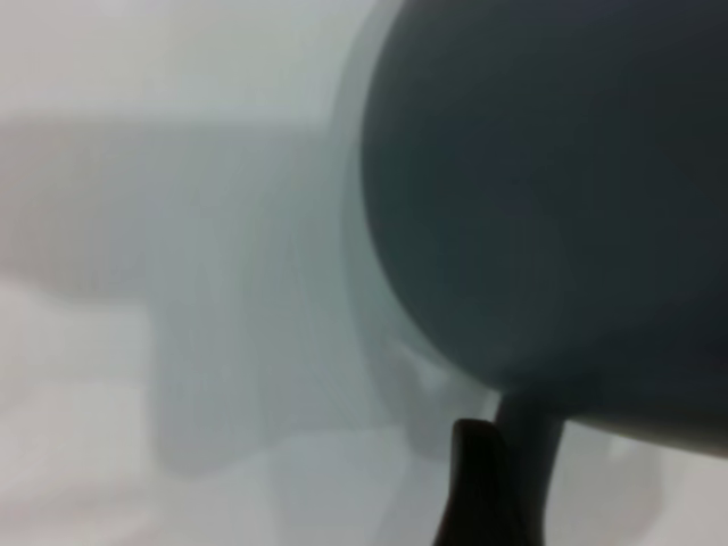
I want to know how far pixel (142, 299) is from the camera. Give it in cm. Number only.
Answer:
12.5
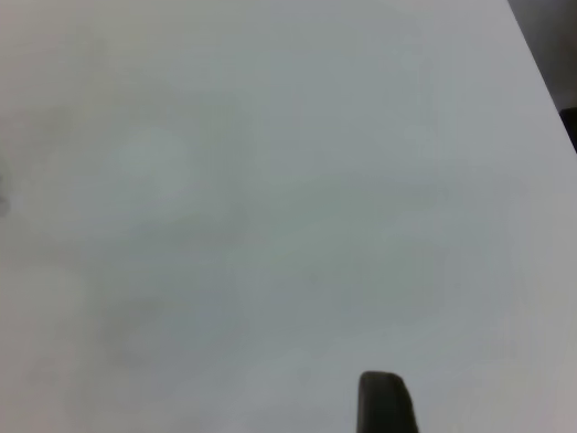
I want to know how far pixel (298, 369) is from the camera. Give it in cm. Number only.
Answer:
47.2
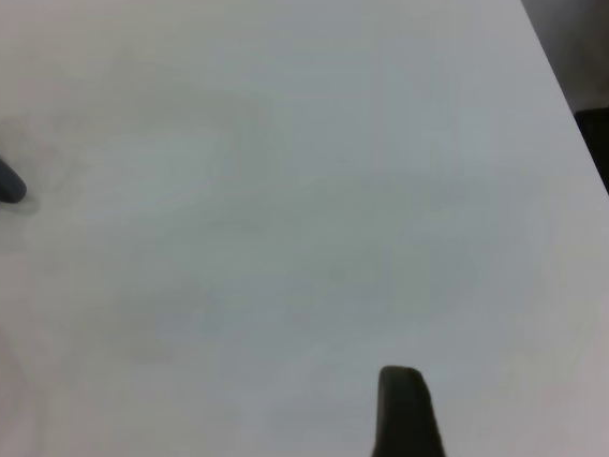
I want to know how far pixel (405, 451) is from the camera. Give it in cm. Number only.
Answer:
9.5
